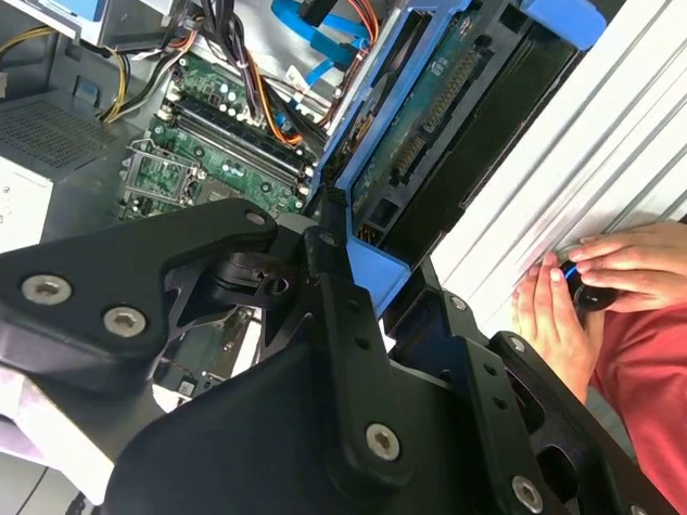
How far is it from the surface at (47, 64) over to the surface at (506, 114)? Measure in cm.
Straight line: 45.8 centimetres.
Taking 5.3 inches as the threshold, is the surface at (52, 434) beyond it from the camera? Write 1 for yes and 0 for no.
0
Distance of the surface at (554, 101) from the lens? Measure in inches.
That's 16.3 inches.
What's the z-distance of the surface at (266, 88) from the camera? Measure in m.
Its depth is about 0.354 metres.
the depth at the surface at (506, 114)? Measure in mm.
Around 110 millimetres.
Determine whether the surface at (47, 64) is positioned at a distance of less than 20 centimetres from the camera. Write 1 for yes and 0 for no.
0
